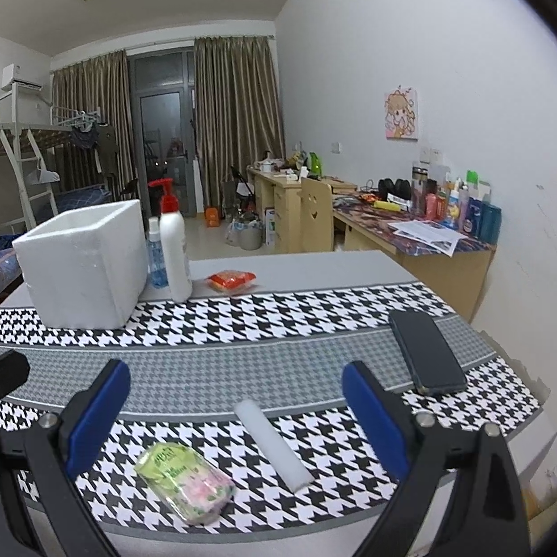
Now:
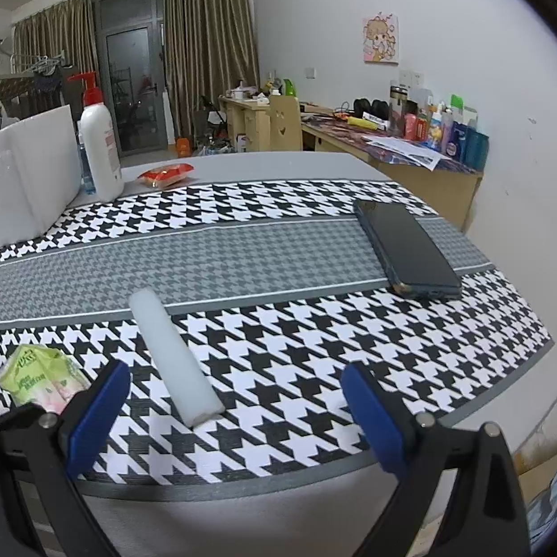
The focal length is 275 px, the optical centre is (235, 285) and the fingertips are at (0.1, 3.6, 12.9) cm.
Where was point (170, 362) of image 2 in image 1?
[275, 452]
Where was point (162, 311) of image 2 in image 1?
[263, 416]
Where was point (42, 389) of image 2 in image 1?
[187, 477]
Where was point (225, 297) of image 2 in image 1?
[304, 404]
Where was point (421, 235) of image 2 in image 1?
[438, 340]
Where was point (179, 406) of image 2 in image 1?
[286, 479]
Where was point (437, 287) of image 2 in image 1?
[447, 387]
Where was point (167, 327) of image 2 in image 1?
[270, 429]
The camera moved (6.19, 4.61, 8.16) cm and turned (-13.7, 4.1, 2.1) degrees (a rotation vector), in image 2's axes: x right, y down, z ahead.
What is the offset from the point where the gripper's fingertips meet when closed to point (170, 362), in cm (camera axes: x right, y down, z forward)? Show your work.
Match in image 1: (275, 452)
Lens distortion: too large to triangulate
Depth ≈ 15.1 cm
Right of the camera ≈ -3.7 cm
Down from the camera ≈ 4.4 cm
From the fingertips = (right, down, depth) - fingertips = (-3.7, 4.4, 15.1) - (0.1, 3.6, 12.9) = (-3.8, 0.8, 2.2) cm
Between the fingers? no
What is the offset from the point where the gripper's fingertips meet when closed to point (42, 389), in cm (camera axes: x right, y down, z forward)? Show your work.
Match in image 1: (187, 477)
Lens distortion: too large to triangulate
Depth ≈ 11.7 cm
Right of the camera ≈ -10.7 cm
Down from the camera ≈ 5.8 cm
From the fingertips = (right, down, depth) - fingertips = (-10.7, 5.8, 11.7) - (0.1, 3.6, 12.9) = (-10.8, 2.2, -1.2) cm
Between the fingers? no
